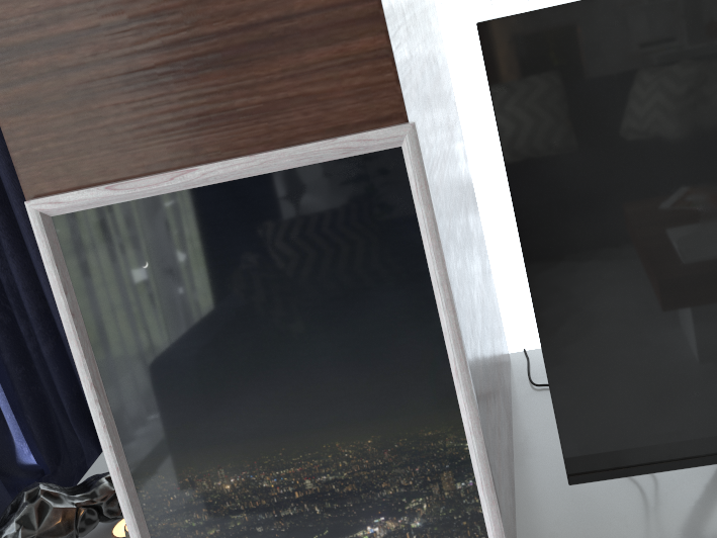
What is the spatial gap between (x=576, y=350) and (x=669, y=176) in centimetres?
28

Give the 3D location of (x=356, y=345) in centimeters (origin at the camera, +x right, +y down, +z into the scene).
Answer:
(0, 10, 114)

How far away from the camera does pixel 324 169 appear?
1.08 m

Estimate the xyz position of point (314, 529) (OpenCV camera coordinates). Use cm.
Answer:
(-6, 35, 123)

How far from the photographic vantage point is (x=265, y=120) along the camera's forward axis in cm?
108

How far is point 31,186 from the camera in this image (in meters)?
1.15

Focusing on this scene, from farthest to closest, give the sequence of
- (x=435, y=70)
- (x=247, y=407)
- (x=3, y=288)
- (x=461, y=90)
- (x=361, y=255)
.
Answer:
1. (x=3, y=288)
2. (x=461, y=90)
3. (x=435, y=70)
4. (x=247, y=407)
5. (x=361, y=255)

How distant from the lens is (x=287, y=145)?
42.6 inches

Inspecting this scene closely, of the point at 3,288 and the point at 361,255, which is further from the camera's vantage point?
the point at 3,288

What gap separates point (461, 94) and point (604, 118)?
1391mm

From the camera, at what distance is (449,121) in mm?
1584

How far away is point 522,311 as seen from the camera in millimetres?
2715

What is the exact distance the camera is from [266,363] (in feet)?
3.83

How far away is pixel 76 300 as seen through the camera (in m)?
1.18

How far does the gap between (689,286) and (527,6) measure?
54.6 inches

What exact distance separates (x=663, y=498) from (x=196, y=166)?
35.0 inches

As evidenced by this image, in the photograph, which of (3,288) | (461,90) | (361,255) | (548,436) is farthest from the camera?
(3,288)

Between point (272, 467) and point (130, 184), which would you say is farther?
point (272, 467)

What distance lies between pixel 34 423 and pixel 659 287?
2.32 metres

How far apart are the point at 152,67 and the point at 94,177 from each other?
0.16 m

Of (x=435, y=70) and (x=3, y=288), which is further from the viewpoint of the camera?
(x=3, y=288)

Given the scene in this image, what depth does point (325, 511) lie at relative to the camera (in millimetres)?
1217

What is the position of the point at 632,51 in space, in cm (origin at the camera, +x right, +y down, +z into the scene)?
(36, -28, 112)
